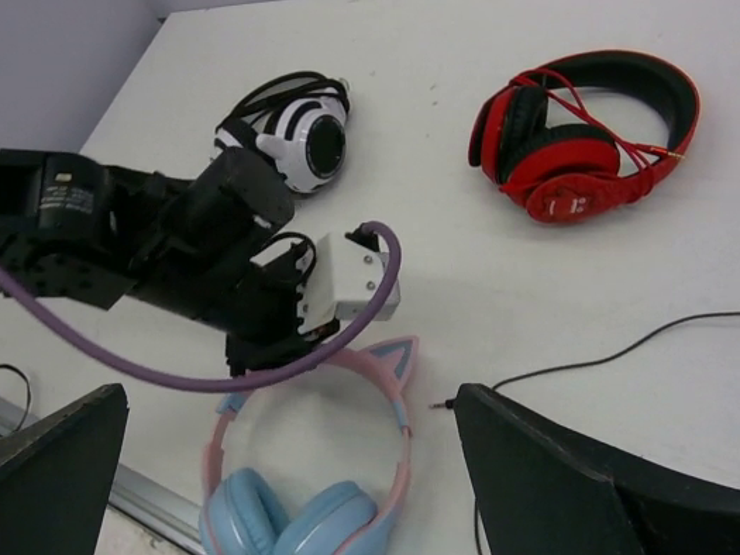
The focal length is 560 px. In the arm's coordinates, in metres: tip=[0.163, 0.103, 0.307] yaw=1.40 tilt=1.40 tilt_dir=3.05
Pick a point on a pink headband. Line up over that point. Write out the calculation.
Pink headband: pixel (384, 364)
Where the gripper would land: (476, 541)
Error right in the image ≈ -0.046 m
Error up in the image ≈ 0.136 m
Image right, in the arm's axes = (cos(yaw), sin(yaw)) = (cos(1.40), sin(1.40)) = (0.170, 0.985)
Image up, in the arm's axes = (-sin(yaw), cos(yaw)) = (-0.985, 0.170)
Move = error right * image right + error up * image up = -0.046 * (0.170, 0.985) + 0.136 * (-0.985, 0.170) = (-0.142, -0.022) m
New position = tip + move = (0.163, 0.103) + (-0.142, -0.022) = (0.021, 0.081) m
Length of the move = sqrt((-0.142)^2 + (-0.022)^2) = 0.144 m
Lined up before moving (within 0.02 m)? 0.144 >= 0.02, so no
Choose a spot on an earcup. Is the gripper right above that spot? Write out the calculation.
Earcup: pixel (327, 520)
Where the gripper would land: (476, 541)
Error right in the image ≈ -0.085 m
Error up in the image ≈ 0.011 m
Image right, in the arm's axes = (cos(yaw), sin(yaw)) = (cos(1.40), sin(1.40)) = (0.170, 0.985)
Image up, in the arm's axes = (-sin(yaw), cos(yaw)) = (-0.985, 0.170)
Move = error right * image right + error up * image up = -0.085 * (0.170, 0.985) + 0.011 * (-0.985, 0.170) = (-0.025, -0.082) m
New position = tip + move = (0.163, 0.103) + (-0.025, -0.082) = (0.138, 0.021) m
Length of the move = sqrt((-0.025)^2 + (-0.082)^2) = 0.086 m
Lined up (within 0.02 m)? 0.086 >= 0.02, so no
